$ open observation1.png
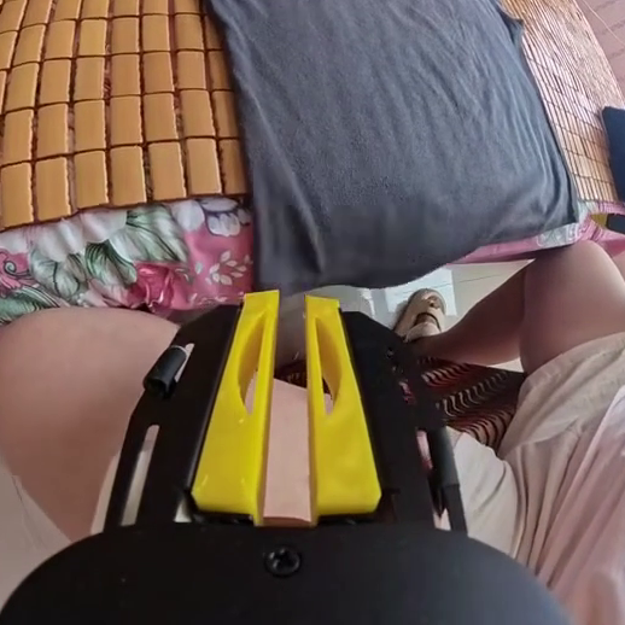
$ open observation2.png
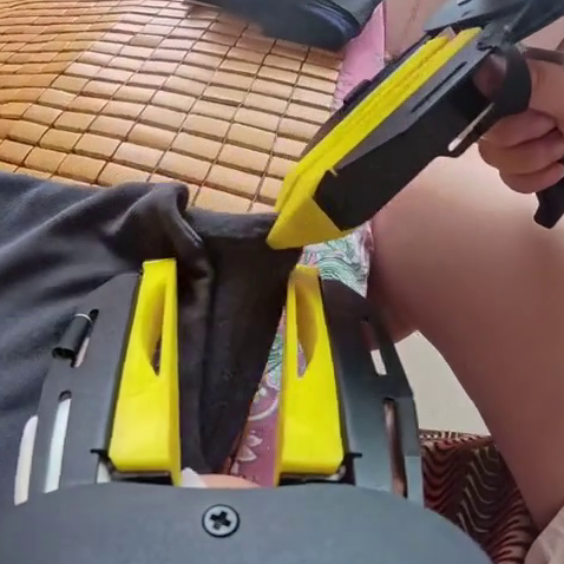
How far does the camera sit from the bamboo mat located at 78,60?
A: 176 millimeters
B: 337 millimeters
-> B: 337 millimeters
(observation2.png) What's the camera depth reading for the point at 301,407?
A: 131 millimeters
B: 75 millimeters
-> B: 75 millimeters
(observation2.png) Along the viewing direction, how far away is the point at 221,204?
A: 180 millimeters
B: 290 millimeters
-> B: 290 millimeters
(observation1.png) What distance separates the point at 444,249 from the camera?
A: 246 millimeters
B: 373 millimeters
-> B: 373 millimeters
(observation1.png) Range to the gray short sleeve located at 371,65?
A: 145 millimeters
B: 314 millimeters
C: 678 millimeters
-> B: 314 millimeters
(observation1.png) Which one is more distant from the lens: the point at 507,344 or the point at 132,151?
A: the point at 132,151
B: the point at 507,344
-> B: the point at 507,344
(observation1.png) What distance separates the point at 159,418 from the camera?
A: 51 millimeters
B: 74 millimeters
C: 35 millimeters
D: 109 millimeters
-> B: 74 millimeters
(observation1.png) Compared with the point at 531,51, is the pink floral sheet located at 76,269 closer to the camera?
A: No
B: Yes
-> B: Yes
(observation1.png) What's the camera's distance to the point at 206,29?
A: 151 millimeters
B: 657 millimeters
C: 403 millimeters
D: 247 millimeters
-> D: 247 millimeters
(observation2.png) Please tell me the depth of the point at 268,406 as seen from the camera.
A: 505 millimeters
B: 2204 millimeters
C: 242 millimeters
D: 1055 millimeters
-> C: 242 millimeters
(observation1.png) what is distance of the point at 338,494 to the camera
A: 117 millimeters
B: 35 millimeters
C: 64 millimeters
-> C: 64 millimeters
